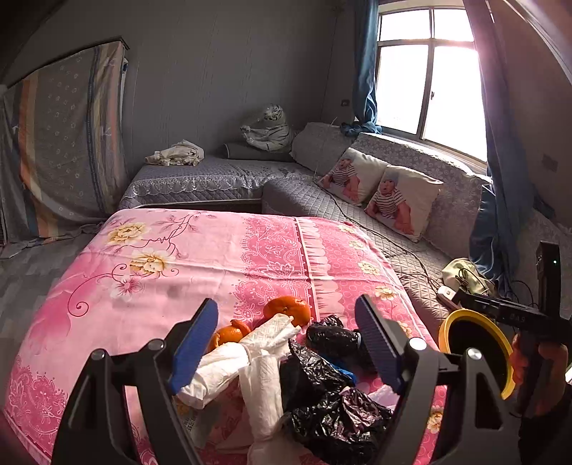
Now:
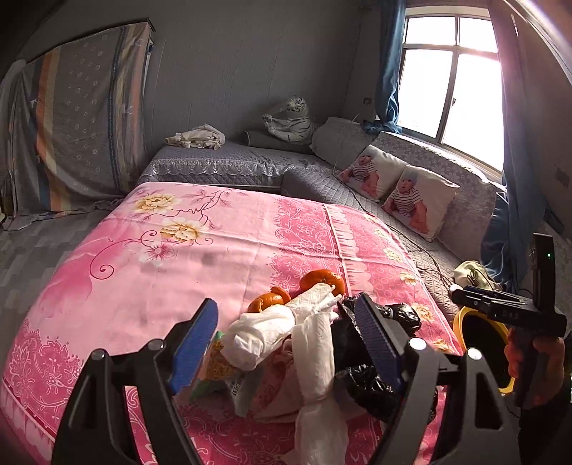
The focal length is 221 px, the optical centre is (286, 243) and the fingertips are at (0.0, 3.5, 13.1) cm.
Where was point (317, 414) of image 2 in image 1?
[265, 452]
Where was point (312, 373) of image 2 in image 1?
[257, 415]
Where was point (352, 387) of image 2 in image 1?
[294, 432]
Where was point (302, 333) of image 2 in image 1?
[246, 376]
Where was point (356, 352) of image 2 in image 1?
[306, 391]
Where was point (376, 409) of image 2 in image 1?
[321, 452]
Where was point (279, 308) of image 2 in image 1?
[228, 348]
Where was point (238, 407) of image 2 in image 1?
[195, 440]
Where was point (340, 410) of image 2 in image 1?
[291, 447]
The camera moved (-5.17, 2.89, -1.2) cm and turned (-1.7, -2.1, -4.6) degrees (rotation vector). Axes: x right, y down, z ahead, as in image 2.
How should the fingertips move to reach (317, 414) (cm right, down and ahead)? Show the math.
Same point in image 1: (265, 452)
Lens distortion: too large to triangulate
Depth: about 13.6 cm
Right of the camera: about 2.5 cm
Down from the camera: about 13.8 cm
Offset = (right, down, depth) - fingertips = (2.5, 13.8, 13.6) - (0.0, 3.5, 13.1) = (2.5, 10.3, 0.5) cm
Between the fingers? no
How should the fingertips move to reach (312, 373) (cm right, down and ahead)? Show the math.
Same point in image 1: (257, 415)
Lens distortion: too large to triangulate
Depth: about 15.7 cm
Right of the camera: about 2.2 cm
Down from the camera: about 10.6 cm
Offset = (right, down, depth) - fingertips = (2.2, 10.6, 15.7) - (0.0, 3.5, 13.1) = (2.2, 7.1, 2.6) cm
Between the fingers? no
